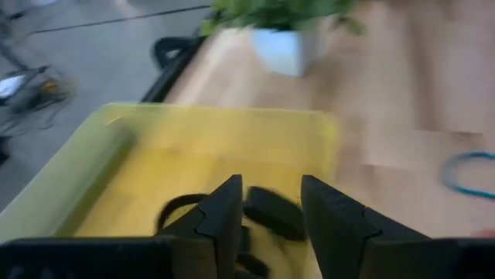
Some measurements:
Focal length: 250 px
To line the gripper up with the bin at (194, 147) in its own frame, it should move 7 cm left and 5 cm down.
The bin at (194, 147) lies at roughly 28 cm from the camera.
